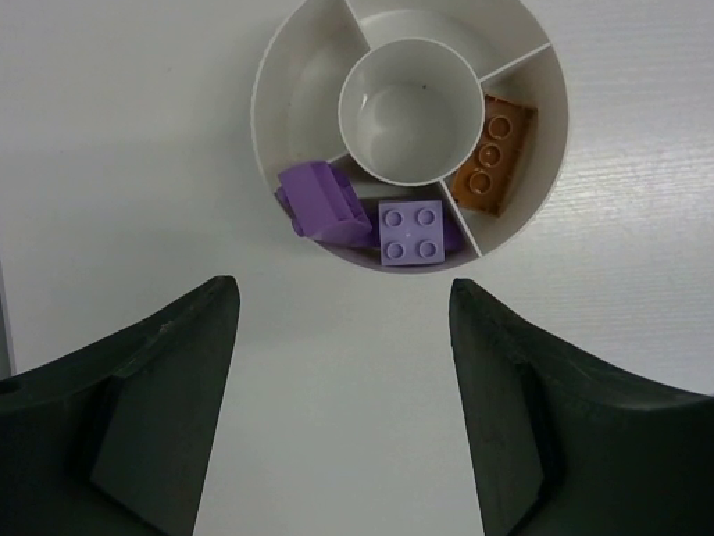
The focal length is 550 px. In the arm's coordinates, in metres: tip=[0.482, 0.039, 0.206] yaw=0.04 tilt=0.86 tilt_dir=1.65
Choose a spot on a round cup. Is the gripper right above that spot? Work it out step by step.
Round cup: at (411, 103)
Where the gripper would land: (363, 256)
Offset right in the image ~ 0.026 m
Offset up in the image ~ 0.084 m
Image right, in the arm's axes = (cos(yaw), sin(yaw)) = (cos(0.04), sin(0.04)) = (0.999, 0.040)
Image up, in the arm's axes = (-sin(yaw), cos(yaw)) = (-0.040, 0.999)
Move = offset right * image right + offset up * image up = 0.026 * (0.999, 0.040) + 0.084 * (-0.040, 0.999) = (0.023, 0.085) m
Target = tip + move = (0.482, 0.039) + (0.023, 0.085) = (0.505, 0.124) m
Distance to move = sqrt(0.023**2 + 0.085**2) = 0.088 m
Lined up (within 0.02 m)? 0.088 >= 0.02, so no
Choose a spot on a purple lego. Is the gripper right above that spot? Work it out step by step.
Purple lego: at (411, 235)
Where the gripper would land: (363, 256)
Offset right in the image ~ 0.023 m
Offset up in the image ~ 0.010 m
Image right, in the arm's axes = (cos(yaw), sin(yaw)) = (cos(0.04), sin(0.04)) = (0.999, 0.040)
Image up, in the arm's axes = (-sin(yaw), cos(yaw)) = (-0.040, 0.999)
Move = offset right * image right + offset up * image up = 0.023 * (0.999, 0.040) + 0.010 * (-0.040, 0.999) = (0.023, 0.011) m
Target = tip + move = (0.482, 0.039) + (0.023, 0.011) = (0.505, 0.050) m
Distance to move = sqrt(0.023**2 + 0.011**2) = 0.025 m
Lined up (within 0.02 m)? 0.025 >= 0.02, so no
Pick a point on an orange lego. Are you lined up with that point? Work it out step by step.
Orange lego: at (479, 186)
Where the gripper would land: (363, 256)
Offset right in the image ~ 0.063 m
Offset up in the image ~ 0.035 m
Image right, in the arm's axes = (cos(yaw), sin(yaw)) = (cos(0.04), sin(0.04)) = (0.999, 0.040)
Image up, in the arm's axes = (-sin(yaw), cos(yaw)) = (-0.040, 0.999)
Move = offset right * image right + offset up * image up = 0.063 * (0.999, 0.040) + 0.035 * (-0.040, 0.999) = (0.062, 0.037) m
Target = tip + move = (0.482, 0.039) + (0.062, 0.037) = (0.544, 0.076) m
Distance to move = sqrt(0.062**2 + 0.037**2) = 0.072 m
Lined up (within 0.02 m)? 0.072 >= 0.02, so no
